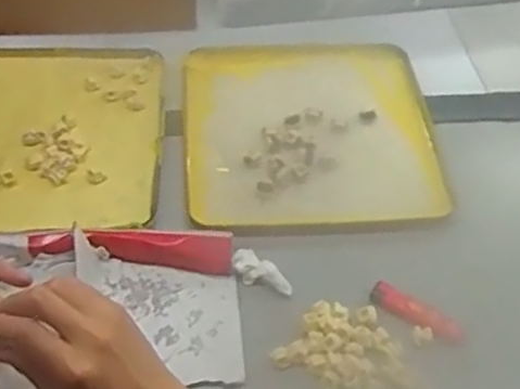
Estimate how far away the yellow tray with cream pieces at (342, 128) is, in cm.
72.2
